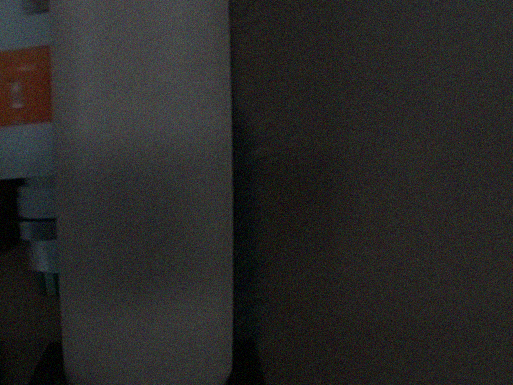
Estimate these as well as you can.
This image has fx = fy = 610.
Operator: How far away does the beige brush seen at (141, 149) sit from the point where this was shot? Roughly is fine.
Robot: I'd estimate 5in.
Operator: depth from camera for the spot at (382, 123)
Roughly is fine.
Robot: Estimated at 7in.
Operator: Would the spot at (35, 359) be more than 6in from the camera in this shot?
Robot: yes
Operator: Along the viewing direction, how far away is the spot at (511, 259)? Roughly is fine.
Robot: 7in, roughly.
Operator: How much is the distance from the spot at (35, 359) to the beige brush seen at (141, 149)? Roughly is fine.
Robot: roughly 4in
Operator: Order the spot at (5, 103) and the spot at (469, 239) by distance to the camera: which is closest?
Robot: It looks like the spot at (5, 103) is nearer.
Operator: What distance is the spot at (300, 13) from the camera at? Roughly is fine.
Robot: Maybe 7in.
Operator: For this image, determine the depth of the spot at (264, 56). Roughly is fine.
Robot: Close to 7in.
